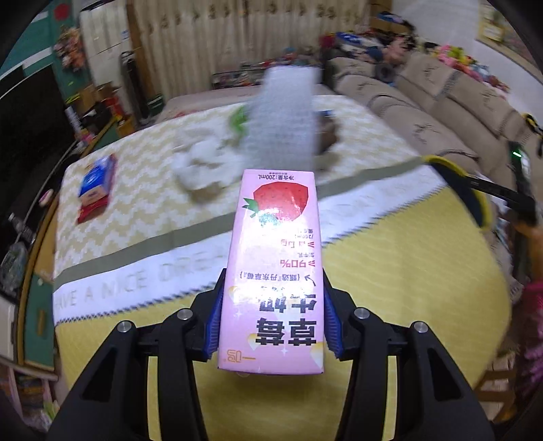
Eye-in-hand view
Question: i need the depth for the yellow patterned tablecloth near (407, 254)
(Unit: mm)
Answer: About 186 mm

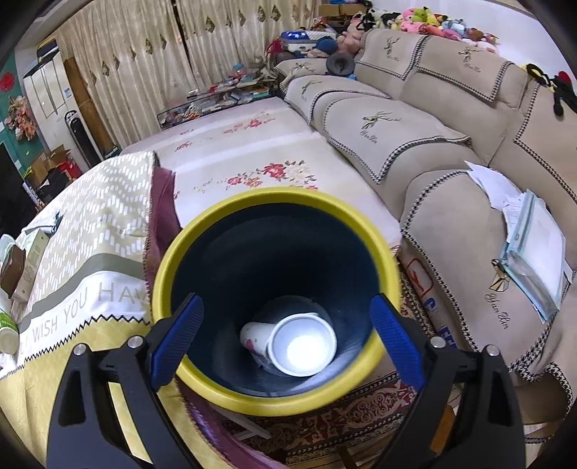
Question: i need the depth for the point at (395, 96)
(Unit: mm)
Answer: About 1123 mm

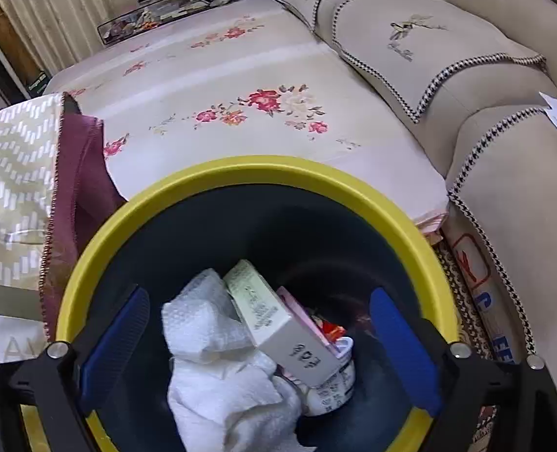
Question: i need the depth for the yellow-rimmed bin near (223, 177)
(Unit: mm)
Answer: About 194 mm

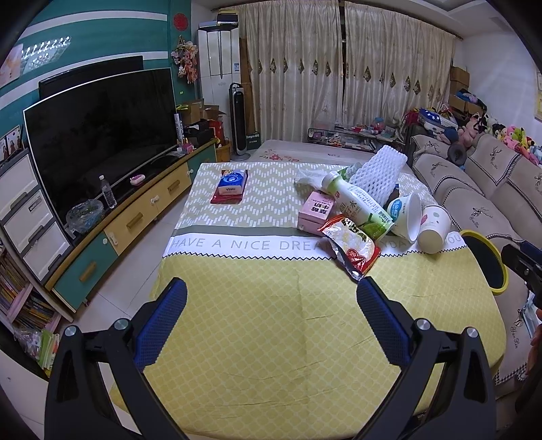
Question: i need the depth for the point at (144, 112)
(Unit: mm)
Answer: About 1358 mm

